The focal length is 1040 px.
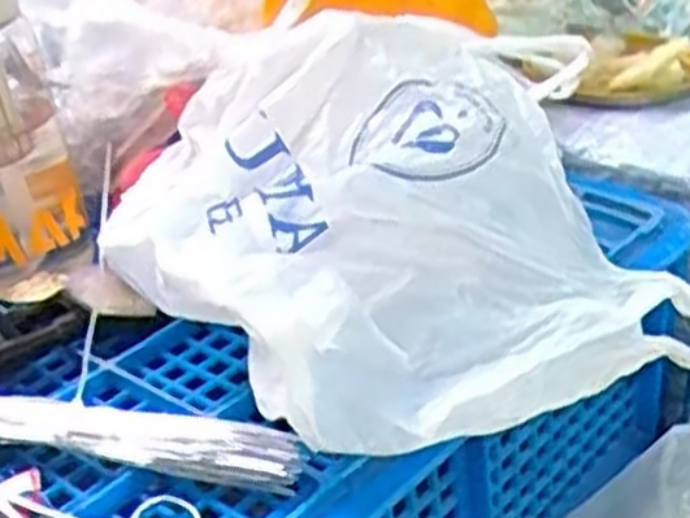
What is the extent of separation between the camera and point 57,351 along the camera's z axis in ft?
1.917

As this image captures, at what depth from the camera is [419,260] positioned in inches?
20.06

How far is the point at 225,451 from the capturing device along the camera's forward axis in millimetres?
465

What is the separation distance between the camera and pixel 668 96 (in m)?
0.768

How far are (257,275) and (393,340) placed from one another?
0.252 ft

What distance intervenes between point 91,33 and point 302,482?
318 mm

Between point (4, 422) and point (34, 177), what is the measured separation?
0.697ft

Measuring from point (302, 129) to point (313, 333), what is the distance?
0.123 metres

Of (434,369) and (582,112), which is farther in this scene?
(582,112)

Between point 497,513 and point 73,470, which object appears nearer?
point 73,470

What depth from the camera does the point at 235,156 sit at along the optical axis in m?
0.533

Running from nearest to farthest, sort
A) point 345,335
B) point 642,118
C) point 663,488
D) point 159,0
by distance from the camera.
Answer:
point 345,335, point 663,488, point 159,0, point 642,118

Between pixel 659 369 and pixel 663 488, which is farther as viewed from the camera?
pixel 659 369

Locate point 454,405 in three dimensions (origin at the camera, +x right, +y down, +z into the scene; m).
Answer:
(0.050, 0.067, 0.474)

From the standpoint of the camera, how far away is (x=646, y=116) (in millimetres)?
755

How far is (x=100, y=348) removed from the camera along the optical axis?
0.584 metres

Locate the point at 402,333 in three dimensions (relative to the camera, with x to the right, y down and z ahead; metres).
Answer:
(0.028, 0.036, 0.507)

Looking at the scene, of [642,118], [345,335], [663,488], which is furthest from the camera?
[642,118]

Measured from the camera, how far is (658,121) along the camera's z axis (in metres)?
0.750

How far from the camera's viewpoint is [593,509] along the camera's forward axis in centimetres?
54.1

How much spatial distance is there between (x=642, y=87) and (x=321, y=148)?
33.6cm

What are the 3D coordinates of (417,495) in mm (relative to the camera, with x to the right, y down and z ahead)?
(36, 115, 506)

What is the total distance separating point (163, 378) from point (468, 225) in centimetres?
19.2
